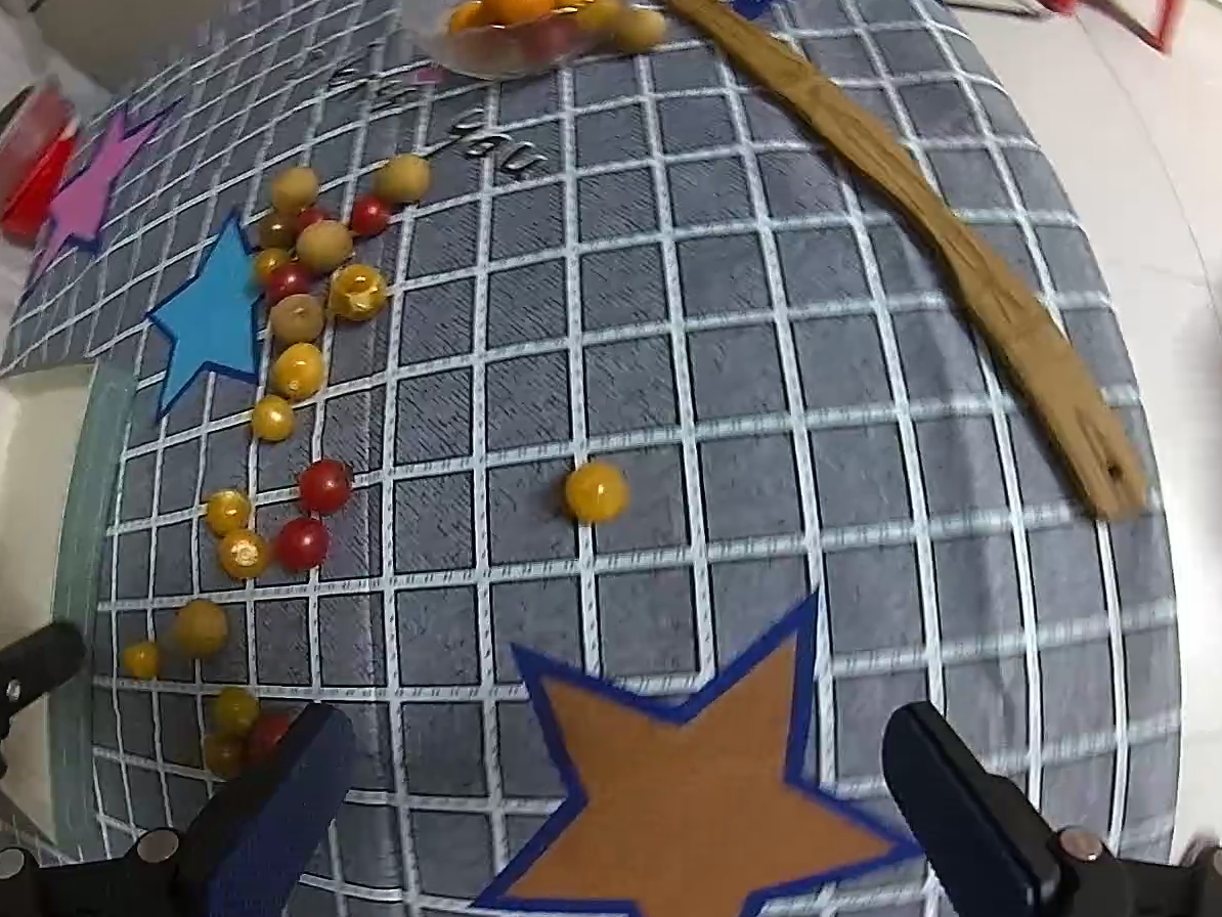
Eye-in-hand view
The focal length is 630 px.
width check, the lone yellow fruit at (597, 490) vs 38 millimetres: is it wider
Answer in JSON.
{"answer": false}
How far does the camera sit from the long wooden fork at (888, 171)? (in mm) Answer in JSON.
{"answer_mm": 215}
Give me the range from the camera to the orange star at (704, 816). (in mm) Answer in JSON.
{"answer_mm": 202}
